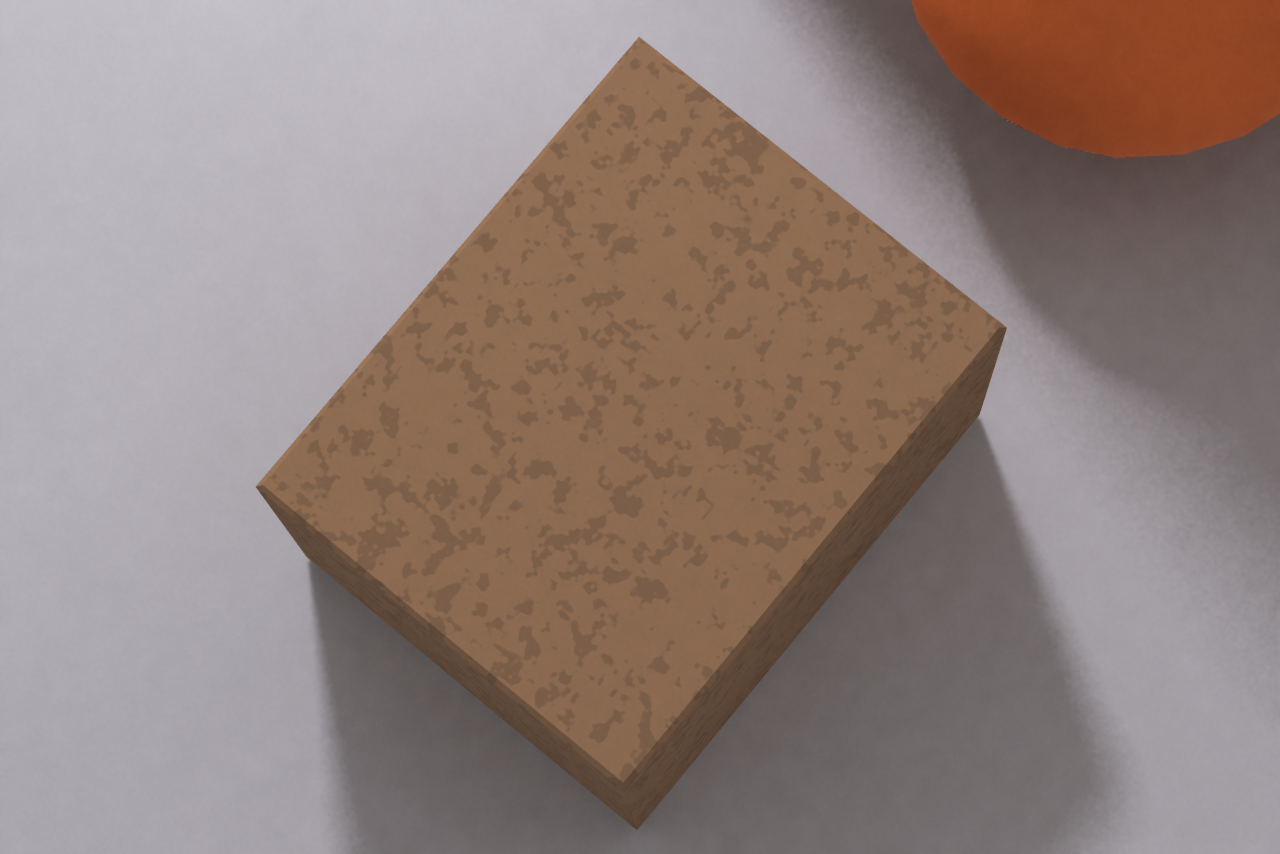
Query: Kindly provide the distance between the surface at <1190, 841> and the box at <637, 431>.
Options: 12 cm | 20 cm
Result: 12 cm
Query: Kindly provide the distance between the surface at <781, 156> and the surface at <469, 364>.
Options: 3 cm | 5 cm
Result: 5 cm
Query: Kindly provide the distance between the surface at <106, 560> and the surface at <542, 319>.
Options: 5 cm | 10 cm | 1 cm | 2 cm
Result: 10 cm
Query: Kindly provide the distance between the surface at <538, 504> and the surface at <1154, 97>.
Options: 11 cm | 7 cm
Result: 11 cm
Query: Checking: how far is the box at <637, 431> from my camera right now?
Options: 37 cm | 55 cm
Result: 55 cm
